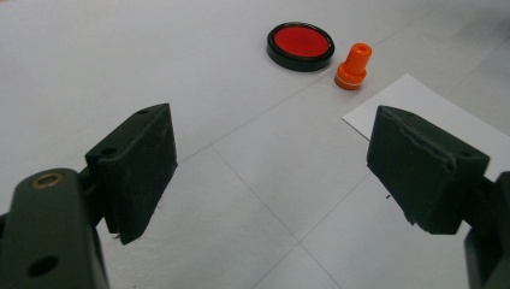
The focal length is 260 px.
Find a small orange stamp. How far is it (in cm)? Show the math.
Position in the image: (353, 66)
Opposite edges: (344, 61), (366, 72)
Apparent size = sqrt((366 - 344)**2 + (72 - 61)**2) = 25 px
Physical size ~ 2.2 cm
Depth = focal length * physical size / apparent size = 260 * 2.2 / 25 = 22.9 cm
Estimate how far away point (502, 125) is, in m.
0.229
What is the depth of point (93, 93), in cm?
21.2
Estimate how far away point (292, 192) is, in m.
0.173
